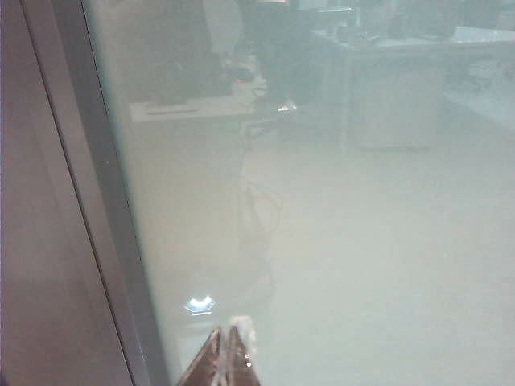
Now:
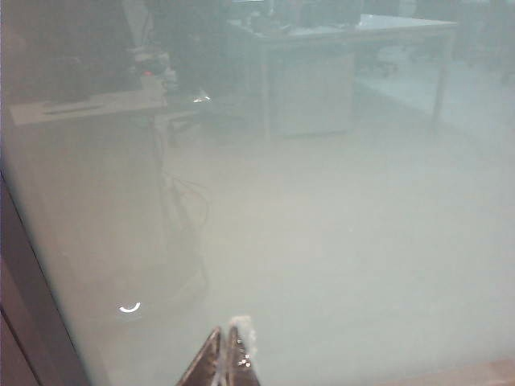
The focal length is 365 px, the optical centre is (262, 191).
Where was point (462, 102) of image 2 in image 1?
out of view
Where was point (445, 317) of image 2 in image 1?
out of view
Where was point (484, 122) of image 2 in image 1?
out of view
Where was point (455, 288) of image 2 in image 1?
out of view
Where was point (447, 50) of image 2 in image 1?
out of view
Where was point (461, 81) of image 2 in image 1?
out of view
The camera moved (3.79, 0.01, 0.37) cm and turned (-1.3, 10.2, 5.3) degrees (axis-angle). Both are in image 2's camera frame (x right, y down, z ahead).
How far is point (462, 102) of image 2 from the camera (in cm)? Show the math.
Match in image 1: out of view, so can't triangulate
Depth ≈ 44.4 cm
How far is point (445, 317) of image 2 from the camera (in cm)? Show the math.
Match in image 1: out of view, so can't triangulate
Depth ≈ 60.9 cm
